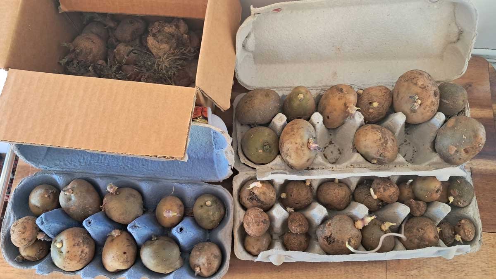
What's the camera's distance to the point at [424, 8]? Roughly is fine.
=> 49 cm
Does the green-tinged potato seen at [416, 96] sit beyond the 100 cm mark from the camera?
=> no
If you stretched a string from the green-tinged potato seen at [416, 96] straight to the point at [238, 191], how long would it be? Roughly is fine.
=> 24 cm
